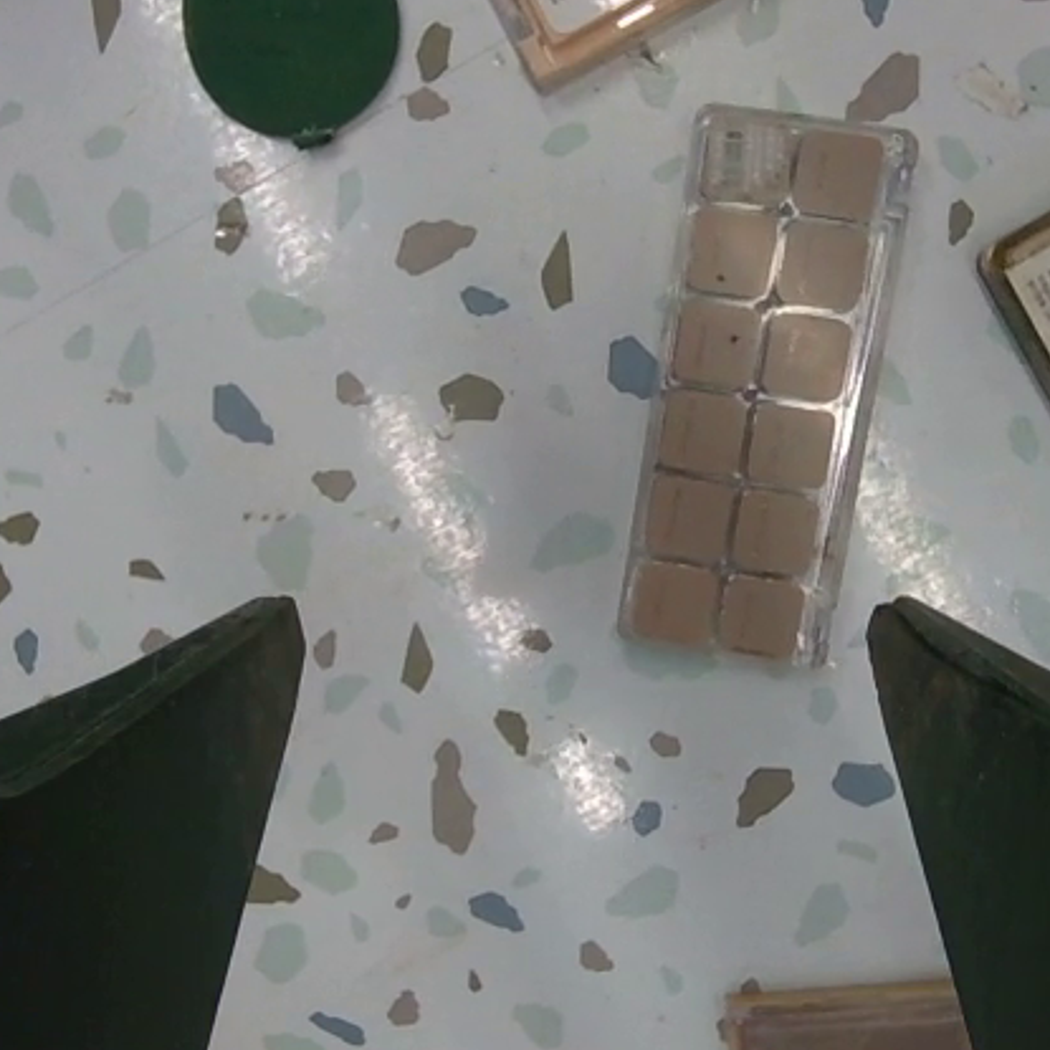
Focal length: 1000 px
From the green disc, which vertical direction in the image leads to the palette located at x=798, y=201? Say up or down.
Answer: Down.
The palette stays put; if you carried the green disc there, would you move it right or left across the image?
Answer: Right.
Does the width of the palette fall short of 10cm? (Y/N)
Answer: Y.
